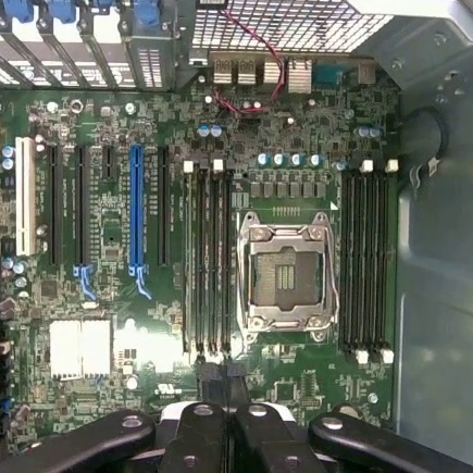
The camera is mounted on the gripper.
the cpu socket at (286, 279) grasp width - 76 mm
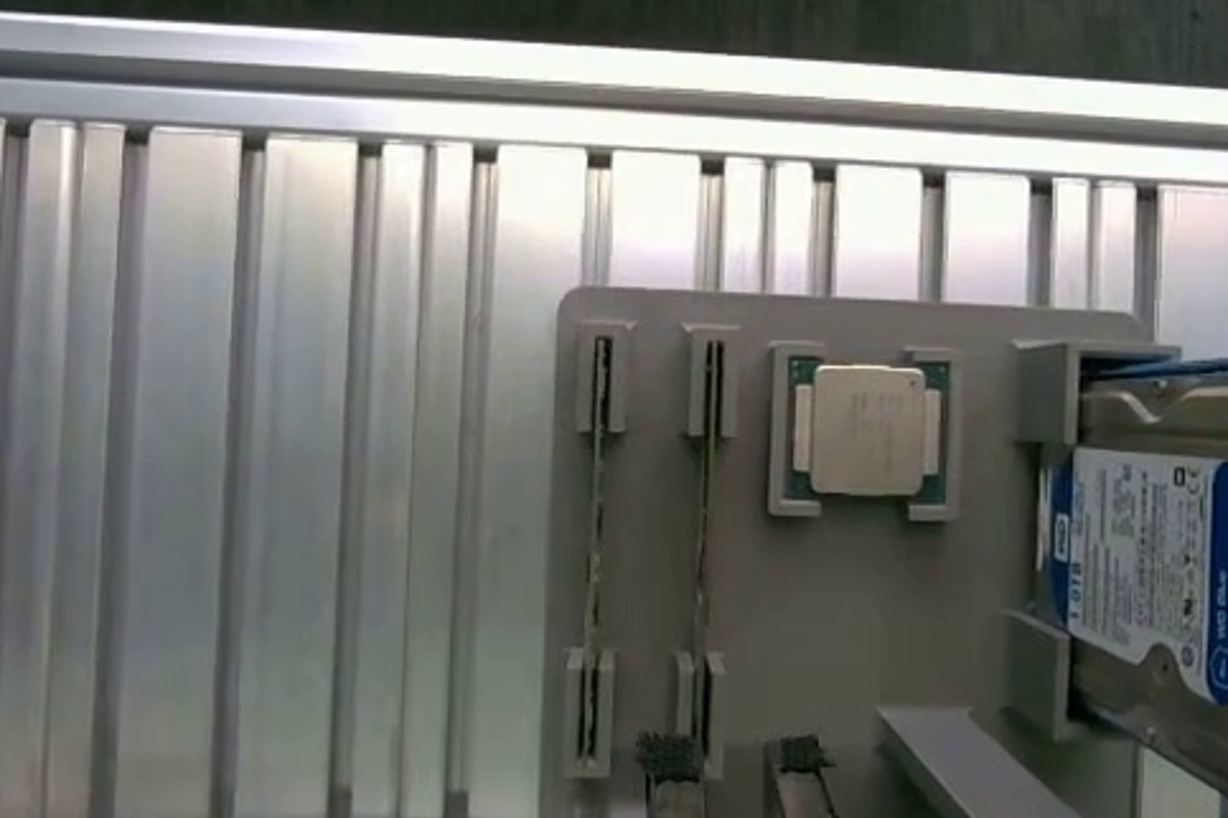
the square silver processor chip at (870, 417) grasp width - 39 mm
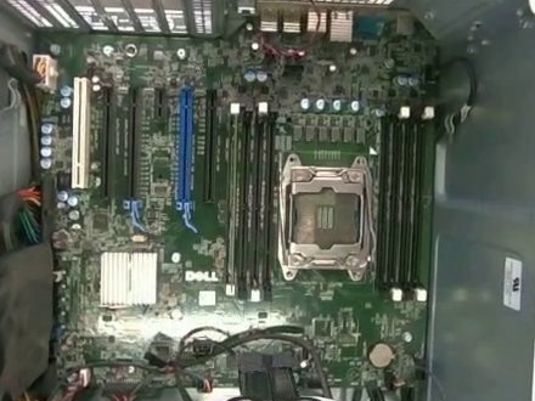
the silver heatsink at (128, 274) grasp width - 43 mm
